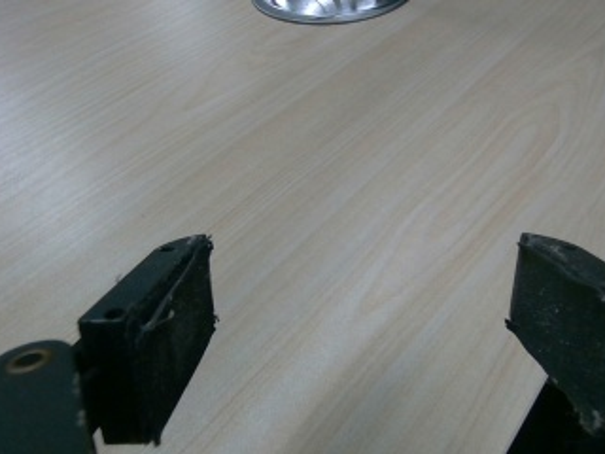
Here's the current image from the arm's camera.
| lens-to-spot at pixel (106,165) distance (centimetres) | 25 |
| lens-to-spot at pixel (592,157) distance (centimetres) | 21 |
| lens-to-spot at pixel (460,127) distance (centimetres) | 23 |
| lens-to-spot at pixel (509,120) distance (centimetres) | 23 |
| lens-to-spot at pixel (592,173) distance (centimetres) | 20 |
